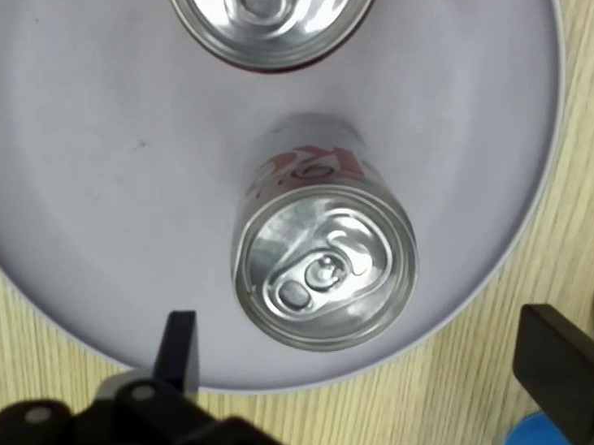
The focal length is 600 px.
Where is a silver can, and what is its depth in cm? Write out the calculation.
Pixel: (270, 24)
Endpoints: (184, 25), (357, 25)
Size in the image = 357 − 184 = 173 px
Physical size ≈ 4.5 cm
Distance from the camera = focal length × physical size ÷ size in the image = 600 × 4.5 ÷ 173 = 15.6 cm
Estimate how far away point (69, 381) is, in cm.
32.8
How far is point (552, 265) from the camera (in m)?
0.281
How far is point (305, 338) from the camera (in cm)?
18.2
